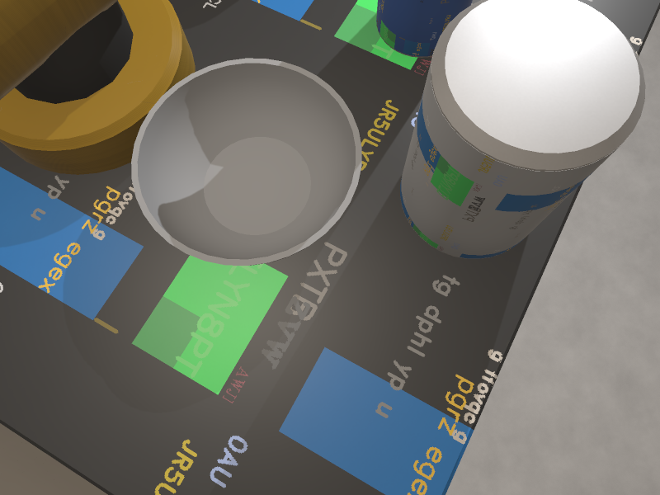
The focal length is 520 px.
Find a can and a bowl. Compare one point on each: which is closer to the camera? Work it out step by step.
Can: pixel (516, 120), depth ≈ 17.1 cm
Bowl: pixel (247, 162), depth ≈ 28.7 cm
Depths: 17.1 < 28.7
Answer: can
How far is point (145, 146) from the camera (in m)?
0.257
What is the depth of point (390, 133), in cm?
29.5
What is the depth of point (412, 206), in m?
0.256
